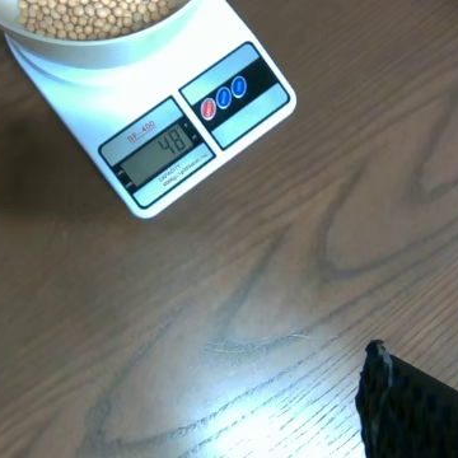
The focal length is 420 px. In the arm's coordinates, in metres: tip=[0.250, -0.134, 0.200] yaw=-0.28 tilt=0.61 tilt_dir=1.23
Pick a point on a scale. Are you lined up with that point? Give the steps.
Scale: pixel (164, 115)
Spot straight below the gripper: (156, 319)
Error right in the image ≈ 0.004 m
Error up in the image ≈ 0.146 m
Image right, in the arm's axes = (cos(yaw), sin(yaw)) = (cos(-0.28), sin(-0.28)) = (0.961, -0.276)
Image up, in the arm's axes = (-sin(yaw), cos(yaw)) = (0.276, 0.961)
Move = error right × image right + error up × image up = 0.004 × (0.961, -0.276) + 0.146 × (0.276, 0.961) = (0.044, 0.139) m
Target = tip + move = (0.250, -0.134) + (0.044, 0.139) = (0.294, 0.005) m
Length of the move = √(0.044² + 0.139²) = 0.146 m
Lined up (within 0.02 m)? 0.146 ≥ 0.02, so no
